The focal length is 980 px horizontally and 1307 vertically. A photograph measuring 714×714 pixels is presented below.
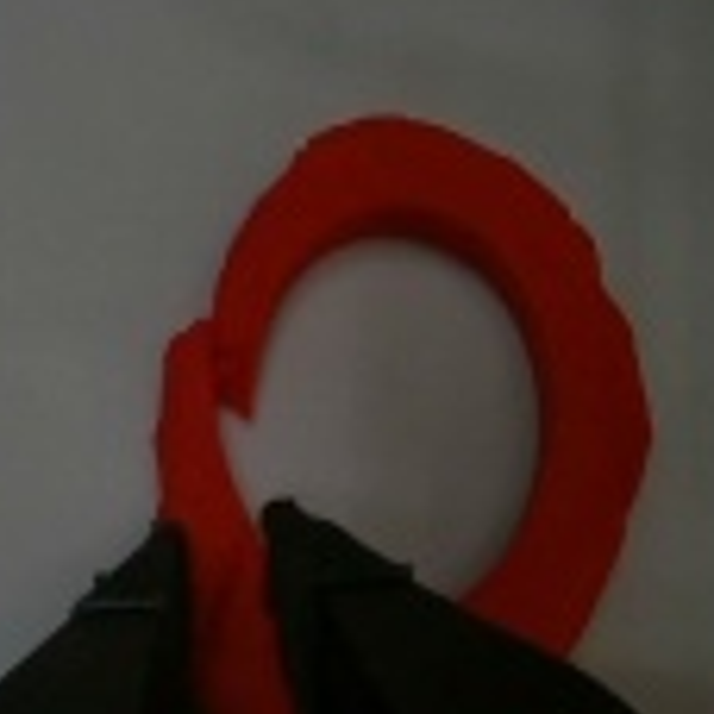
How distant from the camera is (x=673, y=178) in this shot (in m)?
0.18

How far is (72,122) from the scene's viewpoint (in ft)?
0.52

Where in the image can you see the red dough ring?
[573, 328]

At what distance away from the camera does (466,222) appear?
0.16 metres

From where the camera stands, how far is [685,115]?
18.6 centimetres

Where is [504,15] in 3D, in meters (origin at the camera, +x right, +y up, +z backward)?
(0.026, 0.045, -0.183)

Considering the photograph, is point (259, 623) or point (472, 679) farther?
point (259, 623)

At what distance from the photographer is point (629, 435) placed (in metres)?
0.15

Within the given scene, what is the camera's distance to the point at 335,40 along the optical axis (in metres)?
0.17

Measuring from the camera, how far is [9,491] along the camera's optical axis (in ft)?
0.45

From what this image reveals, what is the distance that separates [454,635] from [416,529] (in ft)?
0.15

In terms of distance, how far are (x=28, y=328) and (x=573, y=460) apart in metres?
0.08

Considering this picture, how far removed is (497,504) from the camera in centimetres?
15.3

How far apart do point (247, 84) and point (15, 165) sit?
4.0 cm

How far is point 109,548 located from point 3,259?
39mm

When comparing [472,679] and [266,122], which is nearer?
[472,679]

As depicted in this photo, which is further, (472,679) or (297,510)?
(297,510)

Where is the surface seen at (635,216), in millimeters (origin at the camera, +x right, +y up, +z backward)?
(47, 18, -177)
